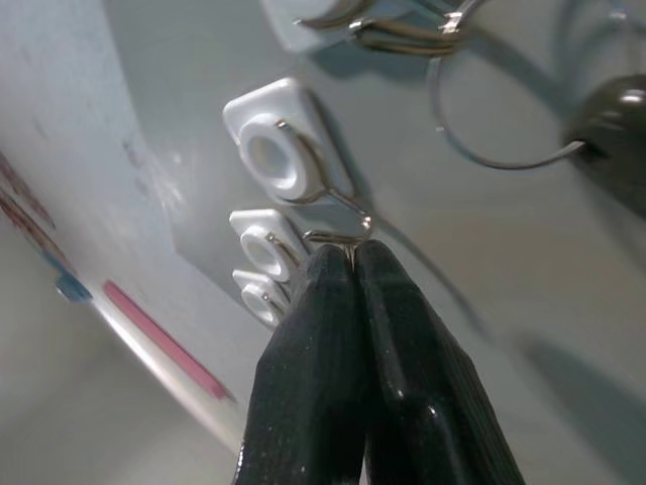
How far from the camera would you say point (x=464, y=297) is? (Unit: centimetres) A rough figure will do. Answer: It's 13 centimetres away.
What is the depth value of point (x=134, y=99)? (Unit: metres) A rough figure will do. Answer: Estimated at 0.20 metres.
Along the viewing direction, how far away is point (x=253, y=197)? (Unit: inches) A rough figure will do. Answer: Somewhere near 7 inches.
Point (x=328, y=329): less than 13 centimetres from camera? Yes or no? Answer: yes
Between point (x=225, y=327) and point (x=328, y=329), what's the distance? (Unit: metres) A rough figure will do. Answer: 0.33 metres
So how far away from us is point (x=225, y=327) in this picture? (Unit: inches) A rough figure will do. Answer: Its depth is about 15 inches.
